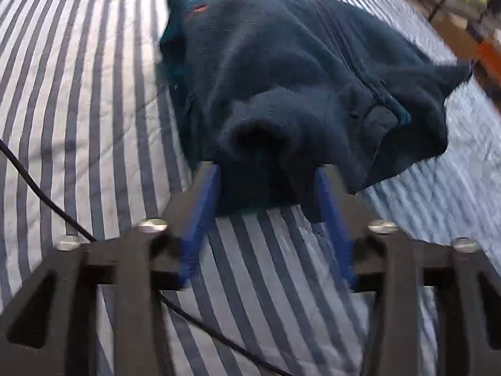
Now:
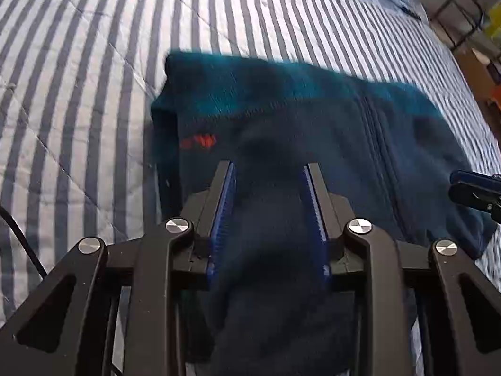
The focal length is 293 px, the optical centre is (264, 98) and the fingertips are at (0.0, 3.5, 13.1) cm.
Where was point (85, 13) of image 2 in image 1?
[97, 0]
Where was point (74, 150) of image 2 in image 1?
[102, 81]
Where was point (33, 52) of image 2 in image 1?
[61, 28]
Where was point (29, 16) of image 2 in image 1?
[52, 7]
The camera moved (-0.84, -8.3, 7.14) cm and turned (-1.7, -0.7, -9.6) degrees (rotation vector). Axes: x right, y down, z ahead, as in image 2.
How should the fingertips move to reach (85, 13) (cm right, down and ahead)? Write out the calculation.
In image 1: (97, 0)
Lens distortion: too large to triangulate
Depth by eye ≈ 23.8 cm
Right of the camera ≈ -17.5 cm
Down from the camera ≈ -8.3 cm
Offset = (right, down, depth) − fingertips = (-17.5, -8.3, 23.8) − (0.0, 3.5, 13.1) = (-17.5, -11.8, 10.7) cm
Would closing now pinch that exact spot? no
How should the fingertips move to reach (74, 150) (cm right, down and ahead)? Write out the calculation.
In image 1: (102, 81)
Lens distortion: too large to triangulate
Depth by eye ≈ 17.1 cm
Right of the camera ≈ -13.3 cm
Down from the camera ≈ 3.6 cm
Offset = (right, down, depth) − fingertips = (-13.3, 3.6, 17.1) − (0.0, 3.5, 13.1) = (-13.3, 0.1, 4.0) cm
Would closing now pinch that exact spot? no
